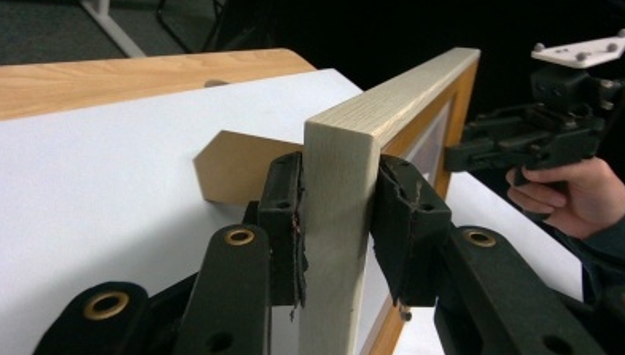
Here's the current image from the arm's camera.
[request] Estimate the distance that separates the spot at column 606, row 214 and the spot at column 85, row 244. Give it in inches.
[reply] I'd say 17.1 inches.
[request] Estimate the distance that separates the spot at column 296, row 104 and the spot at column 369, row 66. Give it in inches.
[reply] I'd say 31.3 inches.
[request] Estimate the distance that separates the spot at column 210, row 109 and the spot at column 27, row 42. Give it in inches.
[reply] I'd say 50.8 inches.
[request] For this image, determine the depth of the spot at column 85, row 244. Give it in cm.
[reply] Estimated at 21.8 centimetres.
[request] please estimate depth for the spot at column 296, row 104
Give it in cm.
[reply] Depth: 47.6 centimetres.
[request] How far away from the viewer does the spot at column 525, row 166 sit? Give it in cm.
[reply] About 29.1 centimetres.
